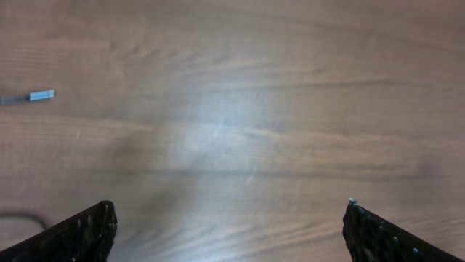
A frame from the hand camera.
fingers to the small silver plug at 42,94 how far
Answer in inches. Answer: Approximately 14.7 inches
